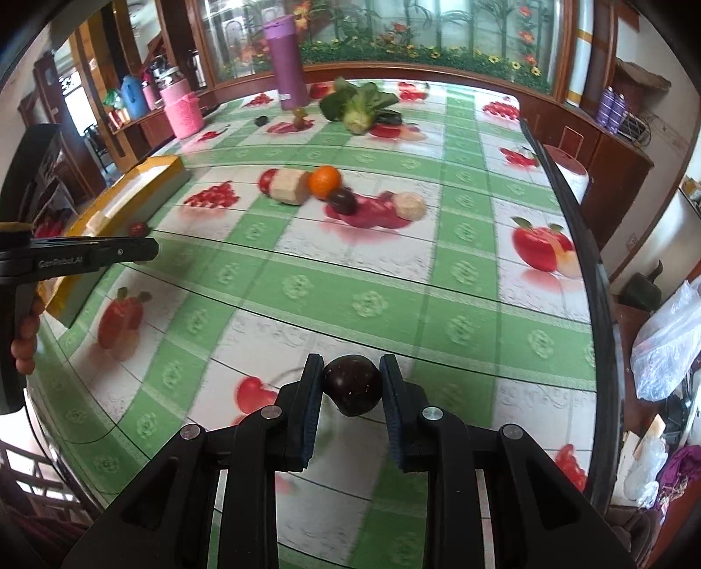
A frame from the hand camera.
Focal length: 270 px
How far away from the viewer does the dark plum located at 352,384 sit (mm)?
About 105 mm.
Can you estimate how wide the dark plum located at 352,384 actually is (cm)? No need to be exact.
About 2 cm.
